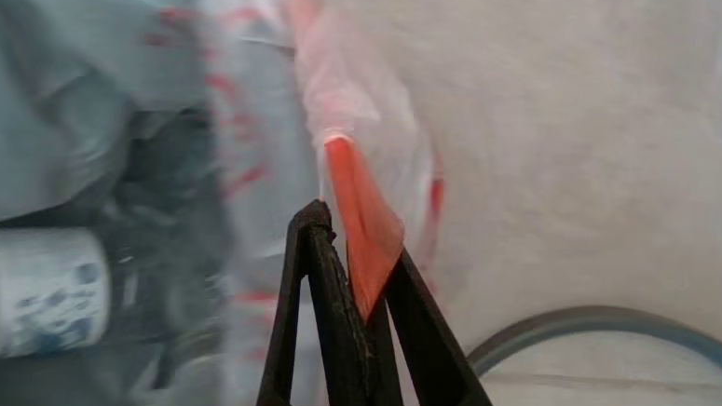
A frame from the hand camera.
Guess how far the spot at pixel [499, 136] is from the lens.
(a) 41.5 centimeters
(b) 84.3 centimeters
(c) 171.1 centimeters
a
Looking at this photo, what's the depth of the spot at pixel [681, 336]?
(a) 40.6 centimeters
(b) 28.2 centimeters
a
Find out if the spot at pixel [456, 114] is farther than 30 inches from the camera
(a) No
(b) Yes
a
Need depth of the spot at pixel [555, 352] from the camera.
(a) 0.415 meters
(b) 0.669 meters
a
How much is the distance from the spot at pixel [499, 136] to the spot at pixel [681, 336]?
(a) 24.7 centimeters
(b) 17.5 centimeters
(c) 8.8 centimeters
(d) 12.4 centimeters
b
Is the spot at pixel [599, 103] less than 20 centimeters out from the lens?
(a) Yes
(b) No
b
